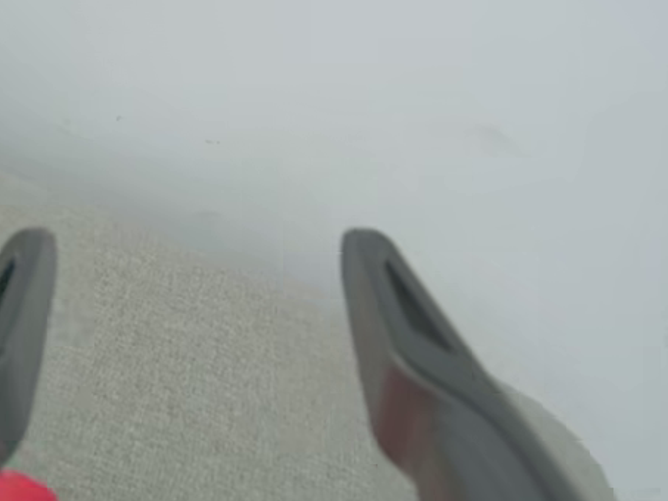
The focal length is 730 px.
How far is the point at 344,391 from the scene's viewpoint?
14.52 inches

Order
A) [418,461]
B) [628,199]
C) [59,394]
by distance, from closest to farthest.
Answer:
1. [418,461]
2. [59,394]
3. [628,199]

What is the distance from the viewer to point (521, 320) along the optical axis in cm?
59.3

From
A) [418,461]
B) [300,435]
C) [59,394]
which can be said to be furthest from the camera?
[300,435]

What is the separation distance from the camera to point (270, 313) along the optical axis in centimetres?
38.7

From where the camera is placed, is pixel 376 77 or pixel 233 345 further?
pixel 376 77

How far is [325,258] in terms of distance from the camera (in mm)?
567

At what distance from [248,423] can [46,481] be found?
95mm

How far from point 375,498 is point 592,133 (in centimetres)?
28.6

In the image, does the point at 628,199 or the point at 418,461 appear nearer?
the point at 418,461

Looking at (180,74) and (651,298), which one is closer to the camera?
(180,74)

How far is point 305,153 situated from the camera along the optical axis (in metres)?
0.512

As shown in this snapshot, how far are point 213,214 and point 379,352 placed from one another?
0.468 m

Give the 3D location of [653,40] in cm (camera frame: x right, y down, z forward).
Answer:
(18.4, -12.3, 45.6)

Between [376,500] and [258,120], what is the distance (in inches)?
10.62

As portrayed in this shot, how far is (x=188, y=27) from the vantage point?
0.456 meters

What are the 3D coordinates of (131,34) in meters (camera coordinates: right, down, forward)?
(-0.133, -0.145, 0.461)

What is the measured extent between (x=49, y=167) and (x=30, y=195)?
165mm

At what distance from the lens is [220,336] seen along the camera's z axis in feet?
1.165

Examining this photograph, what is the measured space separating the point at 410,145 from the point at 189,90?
6.09 inches

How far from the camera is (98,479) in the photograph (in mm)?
267

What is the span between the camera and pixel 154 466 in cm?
28.3

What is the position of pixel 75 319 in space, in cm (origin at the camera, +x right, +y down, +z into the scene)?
(-11.7, 3.2, 31.6)
